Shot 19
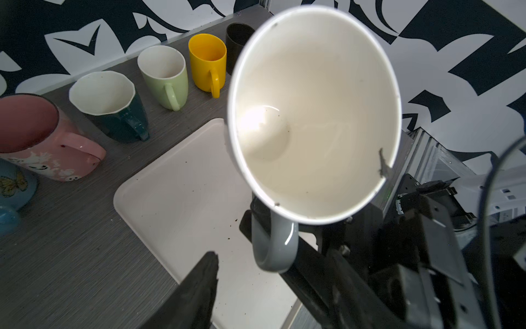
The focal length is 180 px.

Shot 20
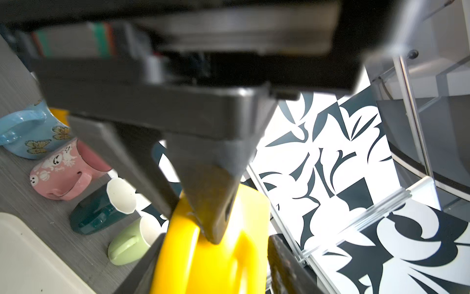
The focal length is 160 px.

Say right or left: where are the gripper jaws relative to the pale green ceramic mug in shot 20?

right

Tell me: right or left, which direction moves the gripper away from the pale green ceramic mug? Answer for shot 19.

right

